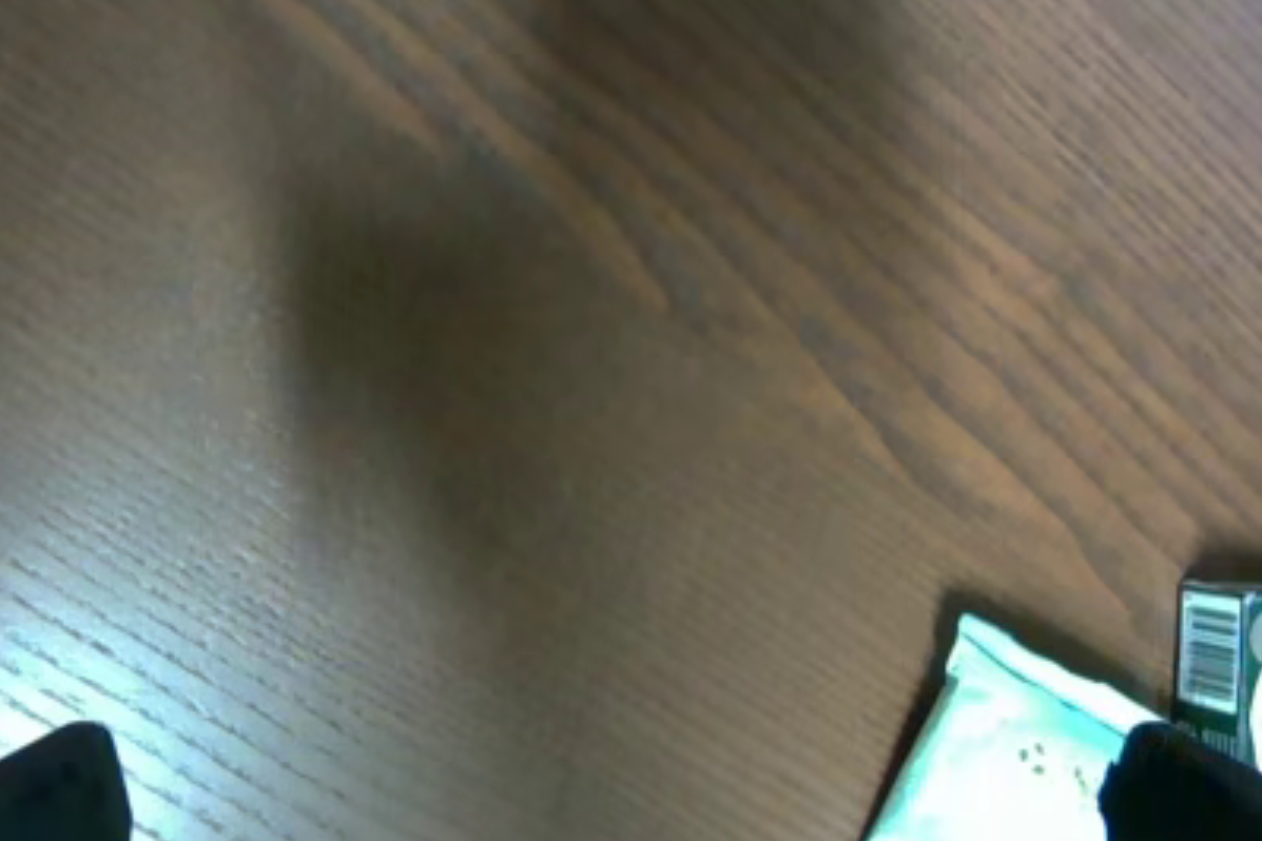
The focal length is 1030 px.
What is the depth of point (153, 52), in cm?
21.5
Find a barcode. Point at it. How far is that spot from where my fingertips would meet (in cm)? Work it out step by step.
Where the fingertips would meet: pixel (595, 786), depth ≈ 9.5 cm
Barcode: pixel (1206, 687), depth ≈ 27.8 cm
Ahead = object depth − fingertip depth = 27.8 − 9.5 = 18.3 cm
Right of the fingertips ≈ 16.5 cm
Down from the fingertips ≈ 3.9 cm
Distance = √(ahead² + right² + down²) = √(18.3² + 16.5² + 3.9²) = 24.9 cm
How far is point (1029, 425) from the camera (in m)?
0.28
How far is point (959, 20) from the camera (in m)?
0.27
